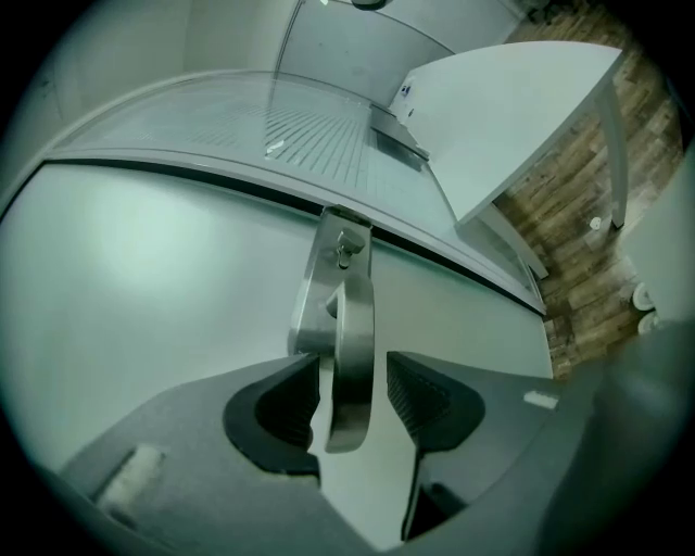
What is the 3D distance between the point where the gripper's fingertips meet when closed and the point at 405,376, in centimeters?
3.5

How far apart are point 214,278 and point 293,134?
0.38 meters

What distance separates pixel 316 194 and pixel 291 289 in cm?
12.5

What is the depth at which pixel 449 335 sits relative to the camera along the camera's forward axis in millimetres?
223

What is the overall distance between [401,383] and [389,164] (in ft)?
1.73

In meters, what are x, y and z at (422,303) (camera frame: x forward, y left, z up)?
(0.229, -0.109, -0.042)

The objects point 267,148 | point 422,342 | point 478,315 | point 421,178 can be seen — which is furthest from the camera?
point 421,178

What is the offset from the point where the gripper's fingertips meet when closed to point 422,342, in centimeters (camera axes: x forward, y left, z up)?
(8.6, -8.9, -3.5)

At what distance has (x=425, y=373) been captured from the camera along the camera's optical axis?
0.07 m

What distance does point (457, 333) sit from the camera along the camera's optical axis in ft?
0.76

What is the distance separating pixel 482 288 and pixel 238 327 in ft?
1.56

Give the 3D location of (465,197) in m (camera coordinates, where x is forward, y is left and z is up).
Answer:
(0.318, -0.273, 0.185)

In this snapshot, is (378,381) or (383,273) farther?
(383,273)

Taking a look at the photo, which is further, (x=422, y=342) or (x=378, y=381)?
(x=422, y=342)

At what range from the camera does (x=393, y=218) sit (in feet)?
0.77

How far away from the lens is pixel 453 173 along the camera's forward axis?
1.190ft

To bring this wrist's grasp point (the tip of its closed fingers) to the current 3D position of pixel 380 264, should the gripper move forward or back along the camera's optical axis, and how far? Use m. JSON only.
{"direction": "forward", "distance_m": 0.119}

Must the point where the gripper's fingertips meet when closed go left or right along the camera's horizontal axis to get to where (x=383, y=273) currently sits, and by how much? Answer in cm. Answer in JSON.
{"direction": "right", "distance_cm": 4.0}

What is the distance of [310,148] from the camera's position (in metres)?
0.30

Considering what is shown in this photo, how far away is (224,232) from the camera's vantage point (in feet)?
0.51

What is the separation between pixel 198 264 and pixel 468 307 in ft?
1.37

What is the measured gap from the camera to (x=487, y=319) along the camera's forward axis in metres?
0.29

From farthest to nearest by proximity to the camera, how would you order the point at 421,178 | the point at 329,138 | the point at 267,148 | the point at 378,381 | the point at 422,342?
the point at 421,178 > the point at 329,138 > the point at 267,148 > the point at 422,342 > the point at 378,381

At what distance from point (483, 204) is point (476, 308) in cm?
22.6

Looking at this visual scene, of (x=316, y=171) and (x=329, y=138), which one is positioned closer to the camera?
(x=316, y=171)

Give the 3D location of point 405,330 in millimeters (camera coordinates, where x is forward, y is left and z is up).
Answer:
(194, -71, -70)

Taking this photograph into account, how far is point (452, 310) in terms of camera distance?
252 millimetres
